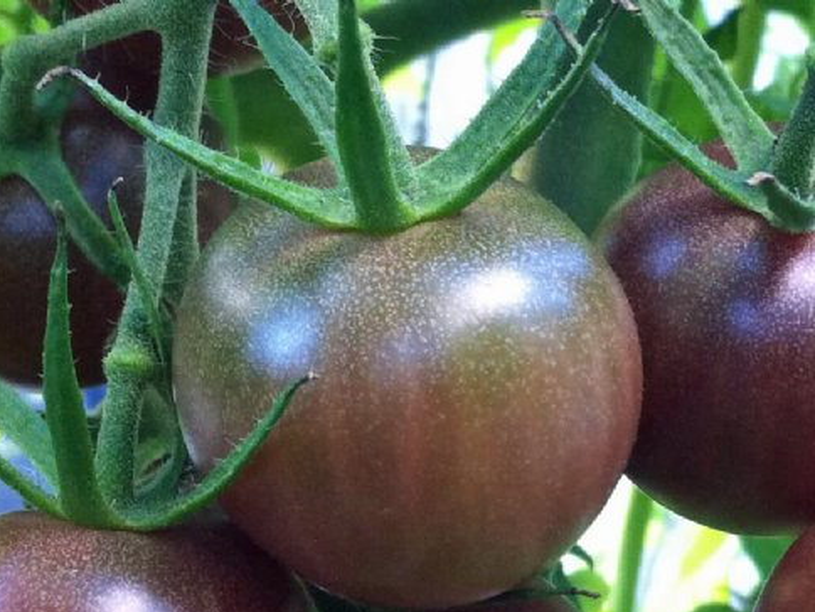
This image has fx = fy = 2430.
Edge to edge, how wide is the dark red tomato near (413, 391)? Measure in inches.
Roughly 1.2 in.
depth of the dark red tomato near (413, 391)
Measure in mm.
I'd estimate 161 mm.
